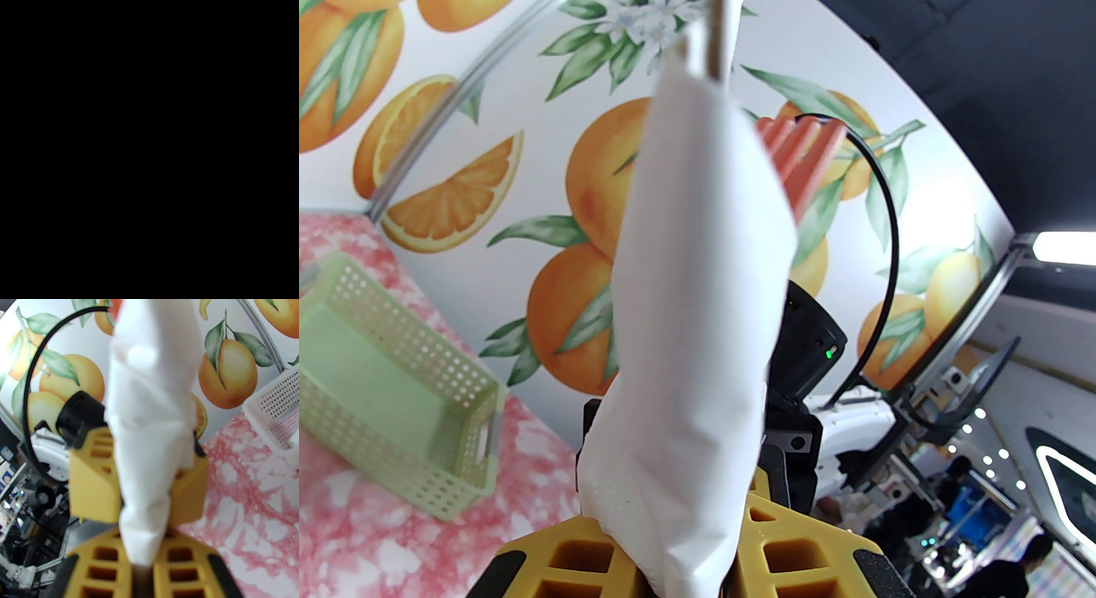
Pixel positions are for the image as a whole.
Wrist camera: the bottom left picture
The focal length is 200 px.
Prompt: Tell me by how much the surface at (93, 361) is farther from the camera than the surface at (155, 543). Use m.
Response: 0.540 m

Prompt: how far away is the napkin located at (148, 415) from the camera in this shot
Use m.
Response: 0.053 m

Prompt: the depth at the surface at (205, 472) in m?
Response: 0.088 m

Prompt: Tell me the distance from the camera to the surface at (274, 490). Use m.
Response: 0.347 m

